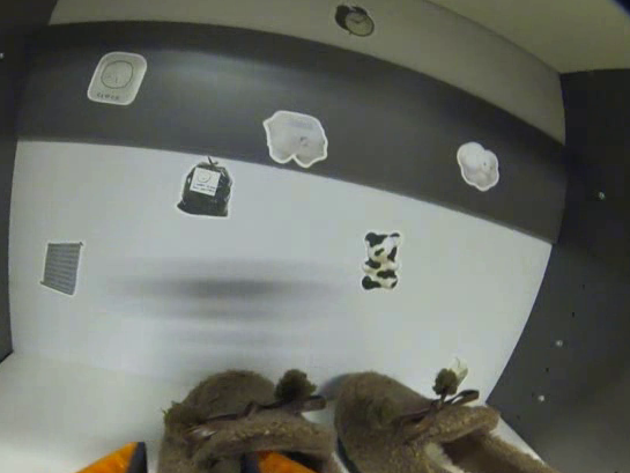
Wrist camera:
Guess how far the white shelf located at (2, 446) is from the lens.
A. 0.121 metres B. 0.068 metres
A
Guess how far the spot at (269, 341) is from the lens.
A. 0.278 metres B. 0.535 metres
A
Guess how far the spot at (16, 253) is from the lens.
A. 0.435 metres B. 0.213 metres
B
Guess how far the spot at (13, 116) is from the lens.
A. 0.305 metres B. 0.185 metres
B
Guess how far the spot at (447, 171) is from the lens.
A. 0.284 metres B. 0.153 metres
A
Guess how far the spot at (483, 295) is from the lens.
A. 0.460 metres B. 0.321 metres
B
